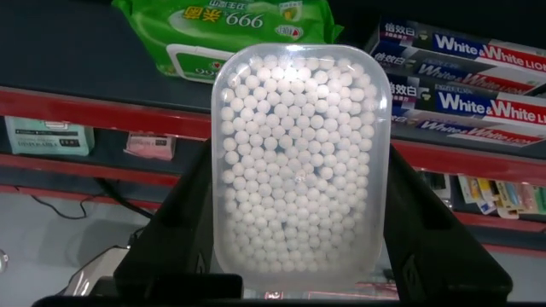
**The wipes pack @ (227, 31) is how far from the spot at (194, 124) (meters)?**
0.130 meters

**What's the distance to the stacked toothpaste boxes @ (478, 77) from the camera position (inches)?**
14.4 inches

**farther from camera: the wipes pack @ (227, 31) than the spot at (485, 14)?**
No

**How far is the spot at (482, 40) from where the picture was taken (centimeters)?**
35.0 centimeters

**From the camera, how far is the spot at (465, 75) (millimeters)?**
366 millimeters

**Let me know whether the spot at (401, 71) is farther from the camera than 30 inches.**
No

